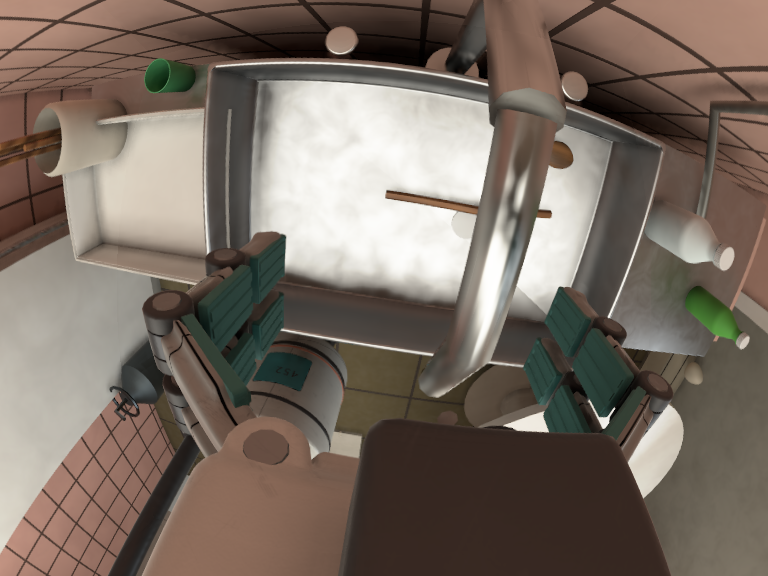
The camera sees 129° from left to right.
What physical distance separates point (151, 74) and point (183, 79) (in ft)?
0.222

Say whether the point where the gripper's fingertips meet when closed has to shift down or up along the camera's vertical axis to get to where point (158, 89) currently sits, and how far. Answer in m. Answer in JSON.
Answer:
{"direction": "up", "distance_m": 0.379}

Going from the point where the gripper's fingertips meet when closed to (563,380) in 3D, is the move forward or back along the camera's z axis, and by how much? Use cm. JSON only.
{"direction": "back", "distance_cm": 2.1}

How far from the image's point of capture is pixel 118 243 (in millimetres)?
675

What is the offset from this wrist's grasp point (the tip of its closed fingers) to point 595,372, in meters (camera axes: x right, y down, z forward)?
(0.059, 0.021, -0.049)

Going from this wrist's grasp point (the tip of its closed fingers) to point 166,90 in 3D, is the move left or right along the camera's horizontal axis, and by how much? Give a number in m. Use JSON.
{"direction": "left", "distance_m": 0.406}

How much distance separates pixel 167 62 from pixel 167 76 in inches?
3.24

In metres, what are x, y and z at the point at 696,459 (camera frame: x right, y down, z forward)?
(2.092, 1.148, 1.377)

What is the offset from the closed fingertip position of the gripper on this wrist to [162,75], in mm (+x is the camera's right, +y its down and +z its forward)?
(-439, -416, 316)

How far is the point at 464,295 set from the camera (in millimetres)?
161

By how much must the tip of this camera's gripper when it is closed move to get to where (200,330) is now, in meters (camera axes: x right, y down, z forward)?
(-0.059, 0.002, -0.075)

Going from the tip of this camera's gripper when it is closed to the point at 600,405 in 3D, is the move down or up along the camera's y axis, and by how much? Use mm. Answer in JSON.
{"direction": "down", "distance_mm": 30}

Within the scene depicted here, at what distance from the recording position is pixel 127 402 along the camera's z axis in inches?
54.42

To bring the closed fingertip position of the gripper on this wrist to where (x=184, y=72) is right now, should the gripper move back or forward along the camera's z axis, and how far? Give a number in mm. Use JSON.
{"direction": "forward", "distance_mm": 315}

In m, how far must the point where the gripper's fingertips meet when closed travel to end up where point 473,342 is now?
0.038

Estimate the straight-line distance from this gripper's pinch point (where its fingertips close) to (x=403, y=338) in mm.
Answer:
420

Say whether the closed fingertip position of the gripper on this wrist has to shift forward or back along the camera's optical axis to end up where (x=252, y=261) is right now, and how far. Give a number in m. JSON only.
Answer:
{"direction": "back", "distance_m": 0.035}

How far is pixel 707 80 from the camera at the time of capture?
0.324 meters

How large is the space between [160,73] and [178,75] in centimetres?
6.1

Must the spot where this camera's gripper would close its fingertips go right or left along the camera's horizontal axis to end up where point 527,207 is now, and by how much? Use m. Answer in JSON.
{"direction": "right", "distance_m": 0.046}
